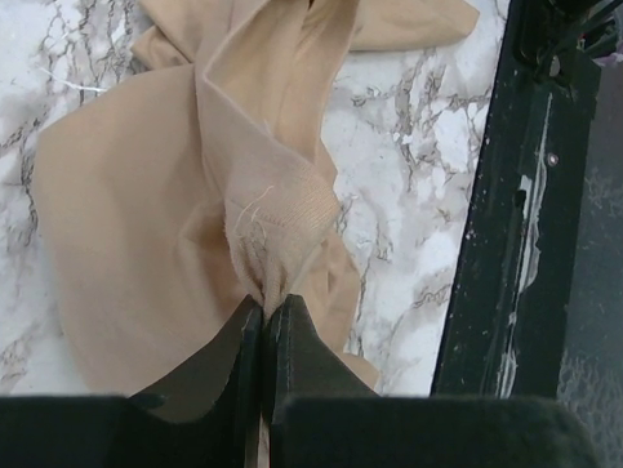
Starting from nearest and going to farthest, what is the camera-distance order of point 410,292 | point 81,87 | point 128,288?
point 128,288 < point 81,87 < point 410,292

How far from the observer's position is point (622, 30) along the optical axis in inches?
22.36

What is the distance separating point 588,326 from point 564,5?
311 millimetres

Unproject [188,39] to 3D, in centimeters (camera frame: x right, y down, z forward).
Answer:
(-7.9, -12.5, 32.4)

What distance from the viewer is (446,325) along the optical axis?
40.1 cm

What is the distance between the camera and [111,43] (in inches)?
12.61

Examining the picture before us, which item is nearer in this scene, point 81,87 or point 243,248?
point 243,248

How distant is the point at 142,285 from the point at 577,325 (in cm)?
39.0

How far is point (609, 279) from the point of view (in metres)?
0.491

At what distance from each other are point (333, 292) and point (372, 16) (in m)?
0.220

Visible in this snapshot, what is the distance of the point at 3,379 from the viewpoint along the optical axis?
26.3 cm

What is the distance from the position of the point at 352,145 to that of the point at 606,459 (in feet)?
1.180

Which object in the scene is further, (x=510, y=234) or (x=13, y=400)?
(x=510, y=234)

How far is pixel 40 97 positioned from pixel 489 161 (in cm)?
35.3

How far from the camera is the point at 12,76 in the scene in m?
0.291

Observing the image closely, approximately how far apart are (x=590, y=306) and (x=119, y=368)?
1.369 feet

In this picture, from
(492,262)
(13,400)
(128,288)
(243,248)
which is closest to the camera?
(13,400)

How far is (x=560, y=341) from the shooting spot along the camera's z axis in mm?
448

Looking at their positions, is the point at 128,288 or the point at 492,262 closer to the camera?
the point at 128,288

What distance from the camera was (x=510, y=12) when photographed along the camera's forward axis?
1.621 ft

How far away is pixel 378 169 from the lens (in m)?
0.396

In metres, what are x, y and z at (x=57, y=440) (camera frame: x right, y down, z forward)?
(-0.016, 0.013, 0.031)

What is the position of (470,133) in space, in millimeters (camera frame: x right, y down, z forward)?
(138, -87, 445)
